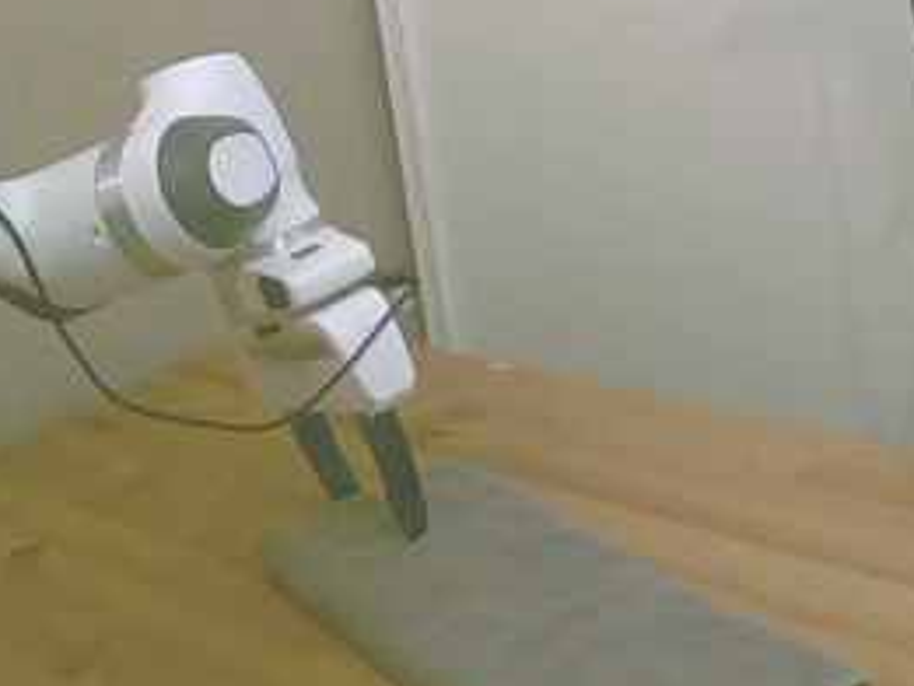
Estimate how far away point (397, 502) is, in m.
0.919
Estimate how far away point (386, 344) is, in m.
0.878
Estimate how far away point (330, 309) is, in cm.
87.4
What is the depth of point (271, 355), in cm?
98.1
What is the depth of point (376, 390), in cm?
86.8
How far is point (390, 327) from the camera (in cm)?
88.3
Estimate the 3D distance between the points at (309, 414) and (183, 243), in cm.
22.3
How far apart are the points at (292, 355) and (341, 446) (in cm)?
9.4
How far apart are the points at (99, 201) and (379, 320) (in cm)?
18.9
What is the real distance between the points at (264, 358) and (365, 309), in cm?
14.3
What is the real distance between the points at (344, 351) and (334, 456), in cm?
16.4
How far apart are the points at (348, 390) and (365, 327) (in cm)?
4.7
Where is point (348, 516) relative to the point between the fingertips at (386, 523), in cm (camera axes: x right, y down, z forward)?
-3.0, 0.2, 2.8
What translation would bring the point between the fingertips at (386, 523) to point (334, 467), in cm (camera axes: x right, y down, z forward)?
-4.0, -3.3, 2.8
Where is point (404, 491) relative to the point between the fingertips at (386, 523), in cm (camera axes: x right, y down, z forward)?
1.5, -3.3, -4.8
